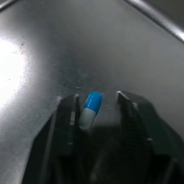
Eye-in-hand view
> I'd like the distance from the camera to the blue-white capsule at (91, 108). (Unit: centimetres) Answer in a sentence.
It's roughly 9.9cm from the lens.
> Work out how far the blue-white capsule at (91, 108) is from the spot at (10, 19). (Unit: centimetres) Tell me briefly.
Roughly 9.4cm.
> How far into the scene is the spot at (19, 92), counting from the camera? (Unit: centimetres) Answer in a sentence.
It's 11.0cm away.
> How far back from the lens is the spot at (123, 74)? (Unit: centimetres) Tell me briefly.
Somewhere near 11.3cm.
